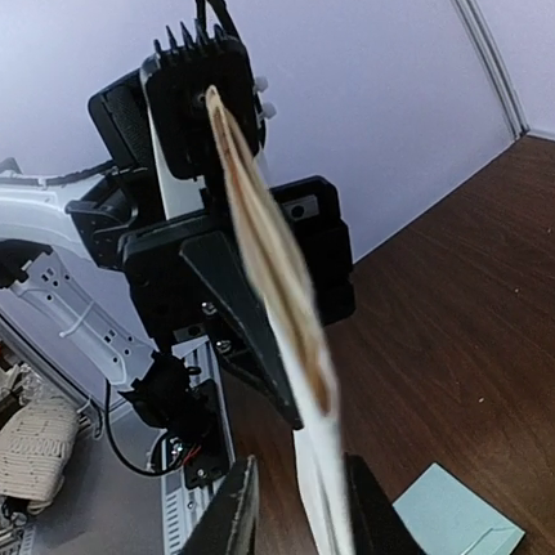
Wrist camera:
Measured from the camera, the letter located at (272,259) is 15 cm away.
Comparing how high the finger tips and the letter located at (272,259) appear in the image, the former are lower.
